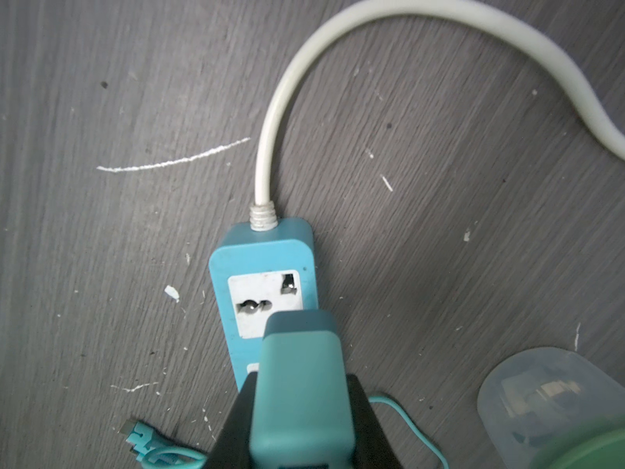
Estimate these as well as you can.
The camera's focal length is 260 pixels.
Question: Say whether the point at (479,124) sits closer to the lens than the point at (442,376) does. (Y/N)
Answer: Y

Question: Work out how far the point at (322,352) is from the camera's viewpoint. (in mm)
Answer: 77 millimeters

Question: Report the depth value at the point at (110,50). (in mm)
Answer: 120 millimeters

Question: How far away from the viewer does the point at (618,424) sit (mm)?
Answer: 127 millimeters

